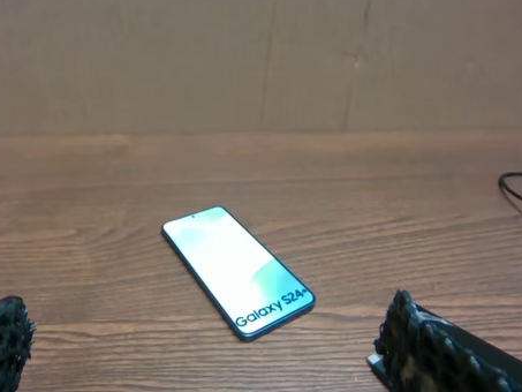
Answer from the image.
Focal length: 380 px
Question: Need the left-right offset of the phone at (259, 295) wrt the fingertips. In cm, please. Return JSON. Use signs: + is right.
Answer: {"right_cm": 3.9}

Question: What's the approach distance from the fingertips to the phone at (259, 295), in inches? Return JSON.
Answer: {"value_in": 6.6}

